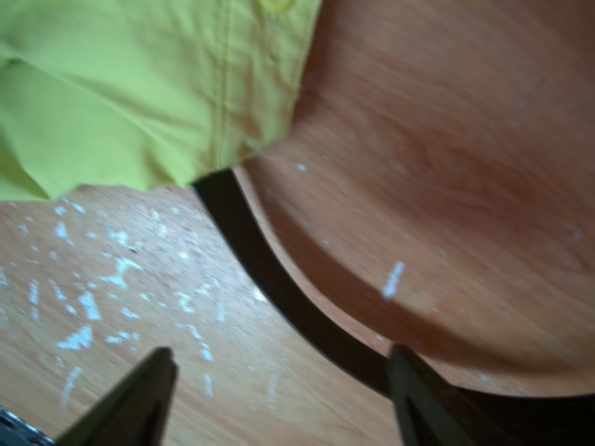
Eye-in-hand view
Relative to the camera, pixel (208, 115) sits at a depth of one hundred millimetres.
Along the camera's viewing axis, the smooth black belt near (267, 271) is one hundred fifty-nine millimetres out.
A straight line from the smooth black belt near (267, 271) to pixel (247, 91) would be ninety-seven millimetres long.
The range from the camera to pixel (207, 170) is one hundred eleven millimetres.
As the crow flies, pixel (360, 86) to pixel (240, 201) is ninety-four millimetres.
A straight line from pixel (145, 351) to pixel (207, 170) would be one hundred sixty-five millimetres long.
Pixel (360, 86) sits one hundred forty-two millimetres from the camera.
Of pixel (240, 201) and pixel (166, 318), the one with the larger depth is pixel (166, 318).
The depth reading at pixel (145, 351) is one hundred ninety-three millimetres.
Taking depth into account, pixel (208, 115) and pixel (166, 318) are one hundred fifty-two millimetres apart.
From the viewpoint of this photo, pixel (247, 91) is one hundred four millimetres away.
